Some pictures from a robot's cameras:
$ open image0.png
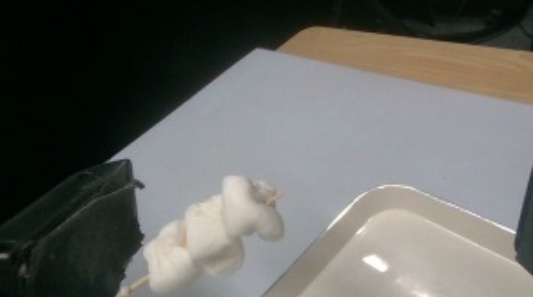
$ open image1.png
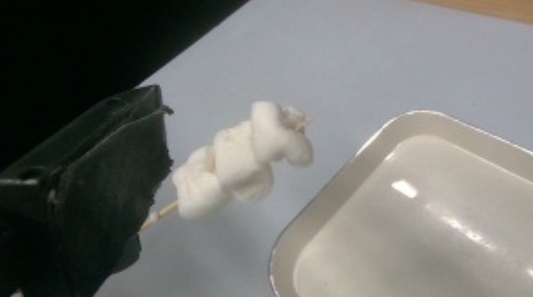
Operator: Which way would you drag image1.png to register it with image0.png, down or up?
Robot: Down
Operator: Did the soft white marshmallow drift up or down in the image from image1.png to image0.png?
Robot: Down
